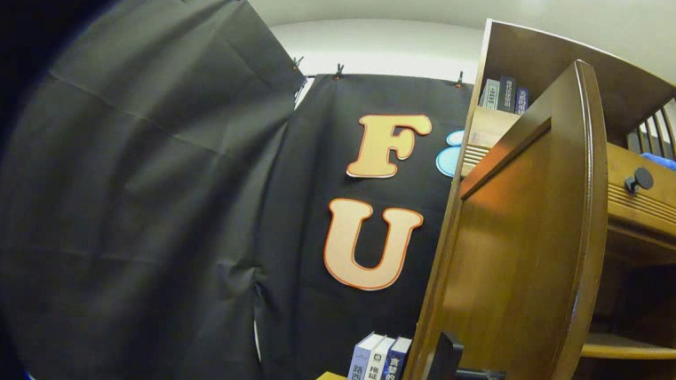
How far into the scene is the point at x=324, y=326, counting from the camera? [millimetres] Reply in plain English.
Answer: Around 875 mm.
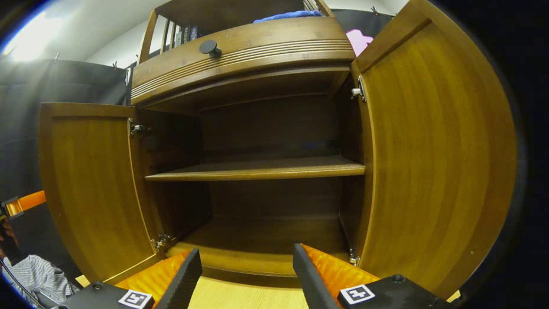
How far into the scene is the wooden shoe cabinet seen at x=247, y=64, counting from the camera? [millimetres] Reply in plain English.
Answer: Around 115 mm.
